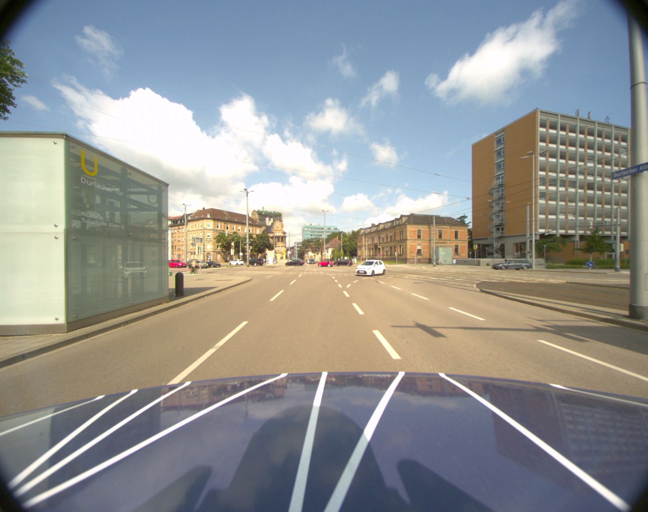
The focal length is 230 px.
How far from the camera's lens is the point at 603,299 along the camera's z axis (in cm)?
957

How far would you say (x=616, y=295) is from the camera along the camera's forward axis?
34.3 ft

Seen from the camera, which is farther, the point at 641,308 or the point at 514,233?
the point at 514,233

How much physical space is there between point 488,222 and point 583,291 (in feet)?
223

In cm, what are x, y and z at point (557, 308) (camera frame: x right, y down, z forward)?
(743, 160, 727)

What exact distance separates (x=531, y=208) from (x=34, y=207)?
7840cm

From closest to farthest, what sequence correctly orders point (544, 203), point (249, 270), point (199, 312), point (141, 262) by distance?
point (141, 262), point (199, 312), point (249, 270), point (544, 203)

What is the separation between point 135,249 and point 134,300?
147cm

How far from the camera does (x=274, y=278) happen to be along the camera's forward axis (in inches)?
805

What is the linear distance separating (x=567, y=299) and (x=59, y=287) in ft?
53.3

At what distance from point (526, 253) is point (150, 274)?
240 feet

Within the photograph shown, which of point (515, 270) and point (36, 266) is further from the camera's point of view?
point (515, 270)

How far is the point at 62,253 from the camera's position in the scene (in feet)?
15.3

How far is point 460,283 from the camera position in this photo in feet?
49.1

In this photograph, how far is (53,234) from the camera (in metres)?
4.52

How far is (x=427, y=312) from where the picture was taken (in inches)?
280

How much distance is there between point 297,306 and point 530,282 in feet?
54.2

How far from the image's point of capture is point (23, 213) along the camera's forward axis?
14.4ft

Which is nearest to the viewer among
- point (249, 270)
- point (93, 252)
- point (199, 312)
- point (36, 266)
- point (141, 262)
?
point (36, 266)

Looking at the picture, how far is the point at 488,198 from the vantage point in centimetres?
6778

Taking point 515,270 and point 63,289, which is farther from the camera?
point 515,270

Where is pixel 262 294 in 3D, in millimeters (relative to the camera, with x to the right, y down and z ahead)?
(-3087, 1754, 11126)

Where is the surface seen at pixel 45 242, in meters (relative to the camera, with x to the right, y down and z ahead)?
(-5.41, -0.32, 4.40)
